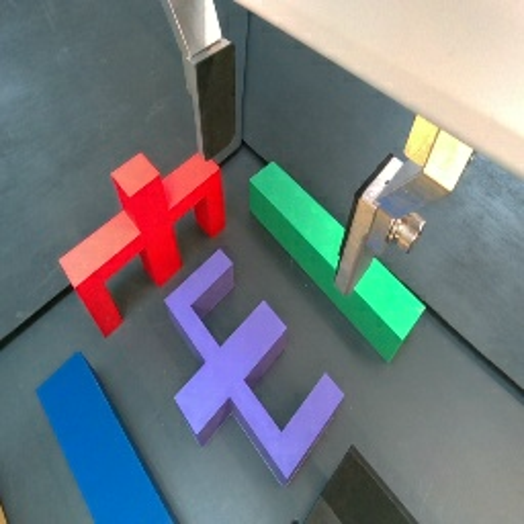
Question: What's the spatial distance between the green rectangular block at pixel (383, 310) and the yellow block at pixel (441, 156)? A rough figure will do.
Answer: 211 millimeters

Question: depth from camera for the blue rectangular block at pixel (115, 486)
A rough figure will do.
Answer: 220 millimeters

